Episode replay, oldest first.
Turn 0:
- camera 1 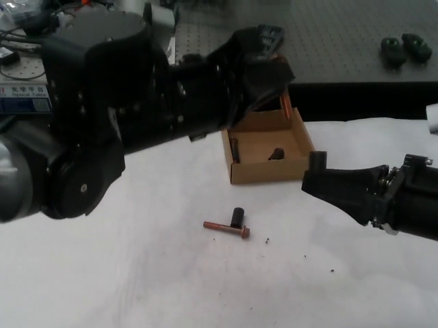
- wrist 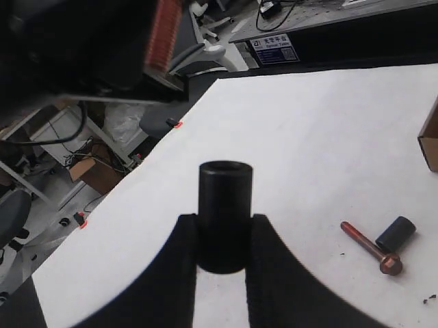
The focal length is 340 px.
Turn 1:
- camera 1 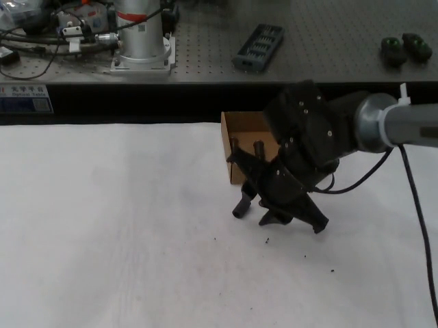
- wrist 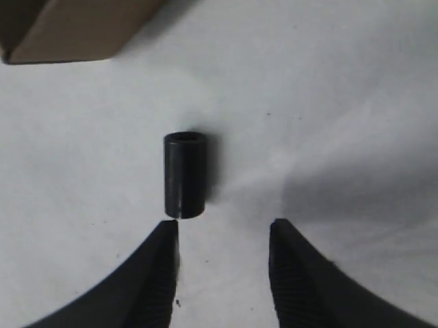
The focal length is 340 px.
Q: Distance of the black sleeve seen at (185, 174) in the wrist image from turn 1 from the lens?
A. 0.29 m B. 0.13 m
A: B
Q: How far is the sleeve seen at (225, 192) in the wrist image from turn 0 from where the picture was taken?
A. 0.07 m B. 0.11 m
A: B
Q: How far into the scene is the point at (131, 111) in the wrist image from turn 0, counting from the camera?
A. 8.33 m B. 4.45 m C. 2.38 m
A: C
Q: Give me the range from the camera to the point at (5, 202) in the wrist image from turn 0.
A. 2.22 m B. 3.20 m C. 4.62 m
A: A
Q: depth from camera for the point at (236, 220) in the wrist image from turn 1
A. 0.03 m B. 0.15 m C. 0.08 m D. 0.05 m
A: B
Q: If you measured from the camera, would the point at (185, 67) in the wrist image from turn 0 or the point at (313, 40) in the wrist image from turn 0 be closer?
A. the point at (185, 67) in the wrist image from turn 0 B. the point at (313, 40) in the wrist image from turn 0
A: B
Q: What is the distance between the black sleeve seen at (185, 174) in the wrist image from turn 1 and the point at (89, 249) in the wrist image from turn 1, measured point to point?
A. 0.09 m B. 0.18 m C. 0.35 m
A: A
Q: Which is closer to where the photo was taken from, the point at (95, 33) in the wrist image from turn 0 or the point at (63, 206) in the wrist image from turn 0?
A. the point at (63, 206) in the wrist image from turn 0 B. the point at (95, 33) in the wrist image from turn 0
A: B
